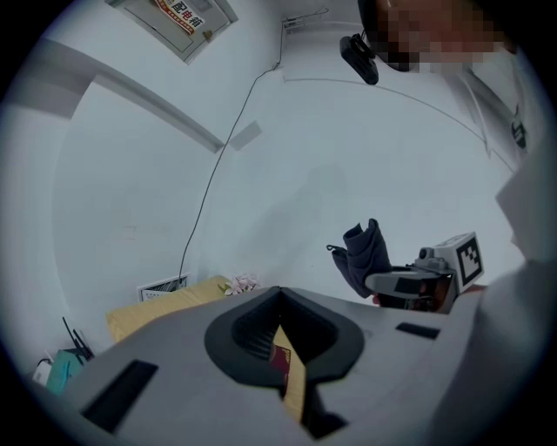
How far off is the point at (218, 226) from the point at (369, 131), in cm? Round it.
101 centimeters
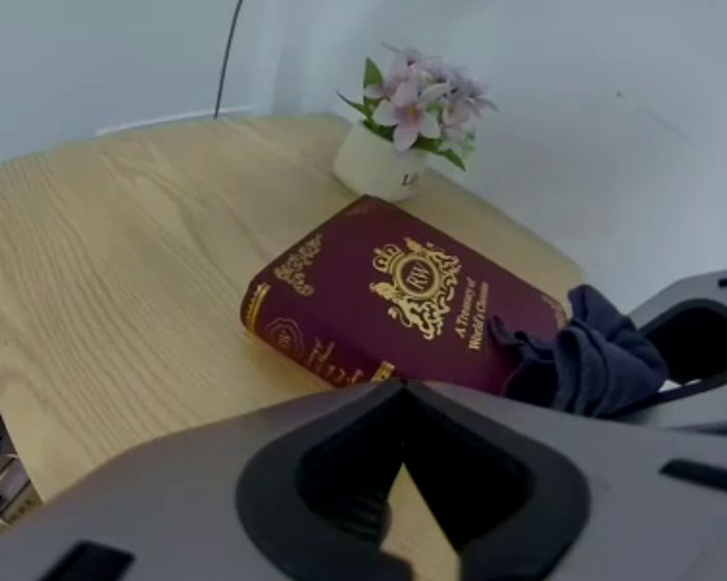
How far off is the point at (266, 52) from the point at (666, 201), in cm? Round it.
80 centimeters
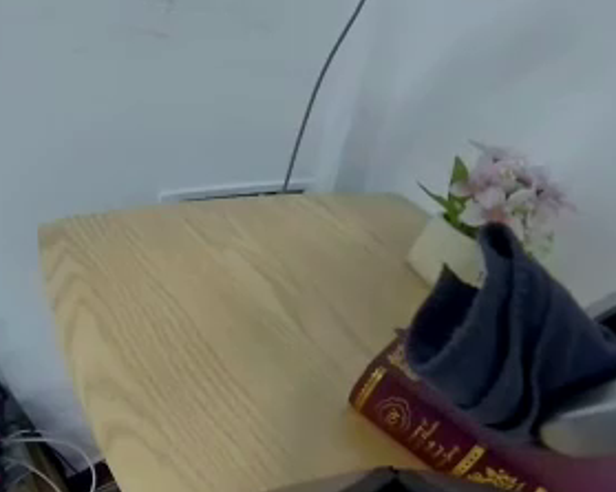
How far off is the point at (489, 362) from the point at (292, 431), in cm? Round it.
15 centimeters
